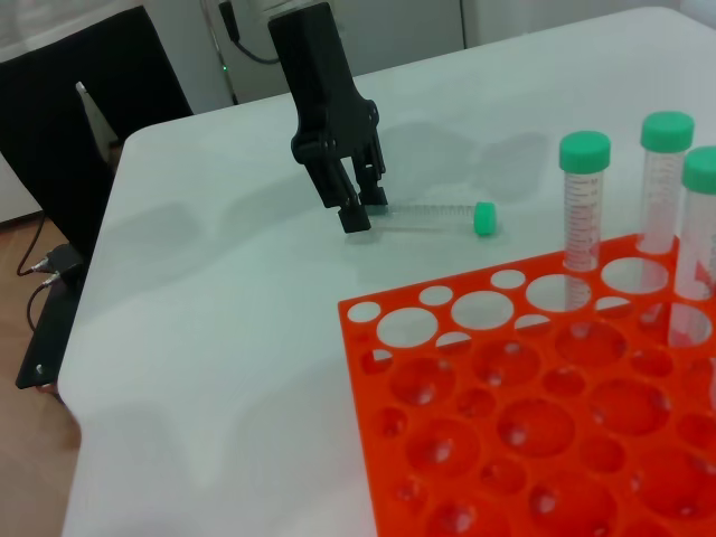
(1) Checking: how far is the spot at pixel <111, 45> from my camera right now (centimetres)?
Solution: 132.6 centimetres
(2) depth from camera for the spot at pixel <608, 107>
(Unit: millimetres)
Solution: 590 millimetres
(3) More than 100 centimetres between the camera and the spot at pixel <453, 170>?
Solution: no
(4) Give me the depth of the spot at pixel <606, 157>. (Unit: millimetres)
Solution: 289 millimetres
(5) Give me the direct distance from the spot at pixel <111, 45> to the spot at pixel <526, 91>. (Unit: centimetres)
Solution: 97.2 centimetres
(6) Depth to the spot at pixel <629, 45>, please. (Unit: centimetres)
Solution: 68.8 centimetres
